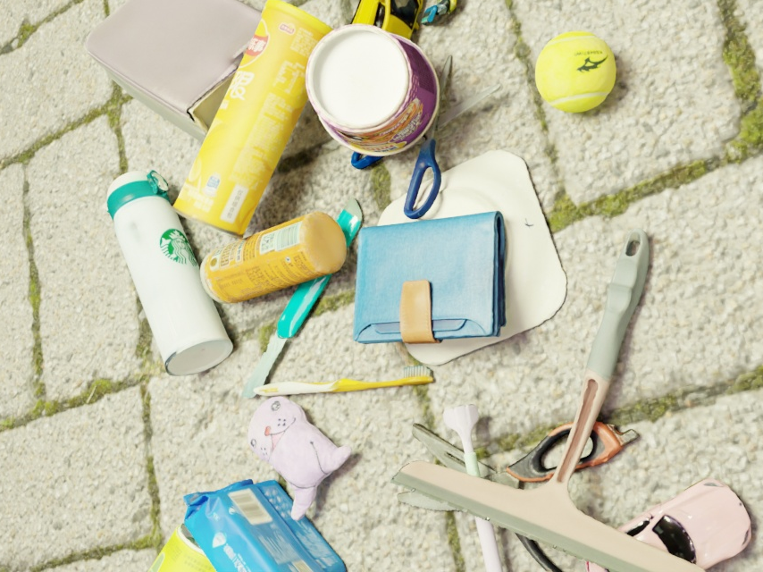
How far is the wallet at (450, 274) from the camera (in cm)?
67.6
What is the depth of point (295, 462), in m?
0.731
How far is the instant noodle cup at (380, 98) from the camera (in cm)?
68.0
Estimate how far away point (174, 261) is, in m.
0.807
